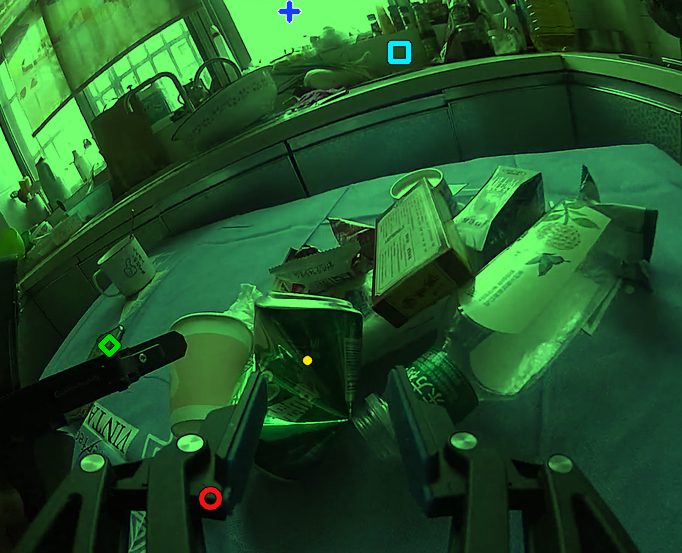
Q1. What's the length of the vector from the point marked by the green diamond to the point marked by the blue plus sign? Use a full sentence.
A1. The distance of the point marked by the green diamond from the point marked by the blue plus sign is about 52.2 inches.

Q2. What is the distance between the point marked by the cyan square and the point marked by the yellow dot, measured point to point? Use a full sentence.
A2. Between the point marked by the cyan square and the point marked by the yellow dot, the distance is 48.4 inches.

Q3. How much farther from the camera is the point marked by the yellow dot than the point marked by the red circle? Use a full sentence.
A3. The range offset of the point marked by the yellow dot beyond the point marked by the red circle is 4.5 inches.

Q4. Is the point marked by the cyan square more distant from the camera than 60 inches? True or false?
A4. False.

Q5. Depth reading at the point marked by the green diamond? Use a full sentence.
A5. Measured from the camera, the point marked by the green diamond is 15.9 inches away.

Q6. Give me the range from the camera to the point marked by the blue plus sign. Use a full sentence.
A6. Looking through the camera, the point marked by the blue plus sign is about 40.3 inches away.

